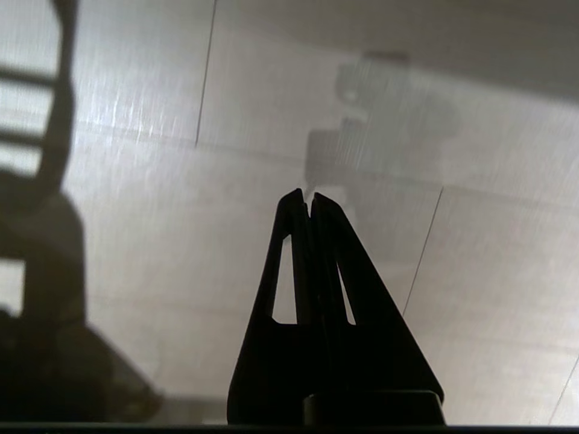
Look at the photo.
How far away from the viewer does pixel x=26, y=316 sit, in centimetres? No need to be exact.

It's about 43 centimetres away.

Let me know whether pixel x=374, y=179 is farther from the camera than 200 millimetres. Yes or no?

Yes

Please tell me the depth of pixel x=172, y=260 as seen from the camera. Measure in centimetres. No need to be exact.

43 centimetres, roughly.

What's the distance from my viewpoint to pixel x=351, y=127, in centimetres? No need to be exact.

Roughly 40 centimetres from the viewpoint.

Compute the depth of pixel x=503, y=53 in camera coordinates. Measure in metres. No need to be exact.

Looks like 0.39 metres.

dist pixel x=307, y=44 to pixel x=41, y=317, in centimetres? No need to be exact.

Somewhere around 42 centimetres.

